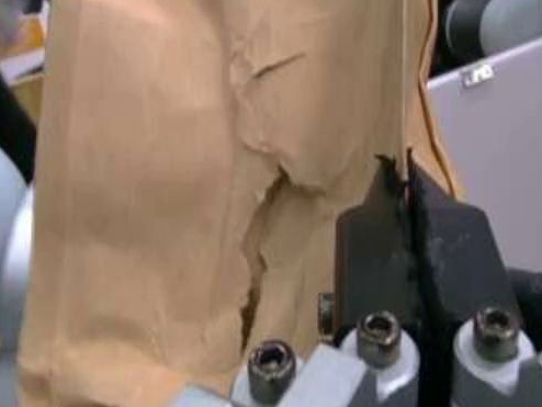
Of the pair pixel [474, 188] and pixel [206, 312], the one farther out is pixel [474, 188].
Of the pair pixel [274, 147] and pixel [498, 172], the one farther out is pixel [498, 172].
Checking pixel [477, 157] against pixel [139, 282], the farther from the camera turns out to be pixel [477, 157].
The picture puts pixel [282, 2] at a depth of 188mm.
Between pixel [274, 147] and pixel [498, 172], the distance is 655mm.
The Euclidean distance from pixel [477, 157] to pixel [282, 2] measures 626mm.
